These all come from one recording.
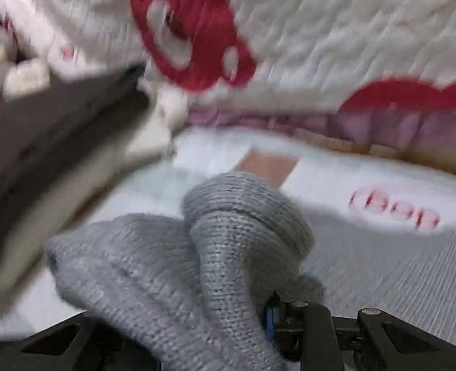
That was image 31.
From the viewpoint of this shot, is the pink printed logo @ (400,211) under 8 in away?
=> Nope
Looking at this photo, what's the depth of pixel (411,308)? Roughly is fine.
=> 8 in
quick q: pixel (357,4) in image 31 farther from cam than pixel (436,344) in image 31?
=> Yep
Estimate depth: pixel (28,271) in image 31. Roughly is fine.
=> 13 in
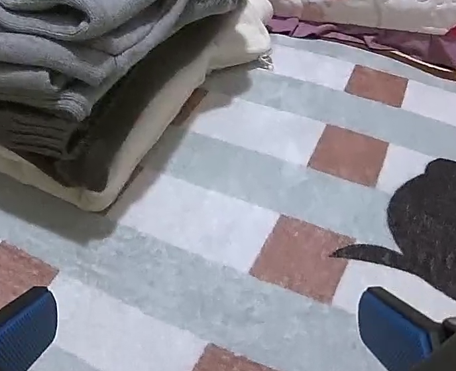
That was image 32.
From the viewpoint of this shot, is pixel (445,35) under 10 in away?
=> Nope
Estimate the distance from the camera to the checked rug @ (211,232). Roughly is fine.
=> 16 in
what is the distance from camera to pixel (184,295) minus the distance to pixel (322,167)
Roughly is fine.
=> -4 in
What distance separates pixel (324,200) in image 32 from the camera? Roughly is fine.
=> 17 in
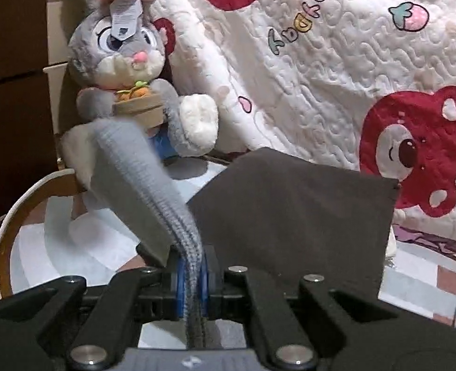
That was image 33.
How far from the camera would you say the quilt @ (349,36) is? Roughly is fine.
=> 22 in
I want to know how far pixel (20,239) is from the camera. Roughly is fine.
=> 15 in
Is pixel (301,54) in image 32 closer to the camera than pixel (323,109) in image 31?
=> Nope
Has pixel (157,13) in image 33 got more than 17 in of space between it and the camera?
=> Yep
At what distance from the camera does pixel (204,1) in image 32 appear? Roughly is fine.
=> 17 in
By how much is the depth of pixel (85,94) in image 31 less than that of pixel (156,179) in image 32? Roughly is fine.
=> 3 in
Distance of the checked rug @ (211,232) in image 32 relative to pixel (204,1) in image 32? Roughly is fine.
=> 8 in
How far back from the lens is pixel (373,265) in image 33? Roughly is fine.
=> 15 in
